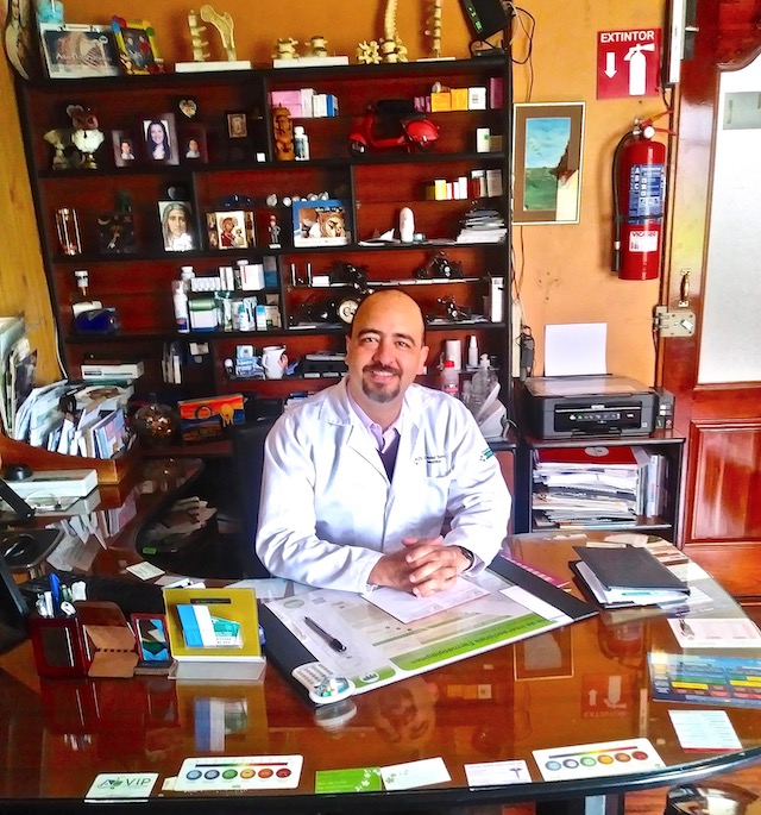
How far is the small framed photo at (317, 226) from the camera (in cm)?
293.8
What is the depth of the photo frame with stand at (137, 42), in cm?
276.2
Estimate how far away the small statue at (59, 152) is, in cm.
287.1
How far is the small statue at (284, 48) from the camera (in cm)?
275.8
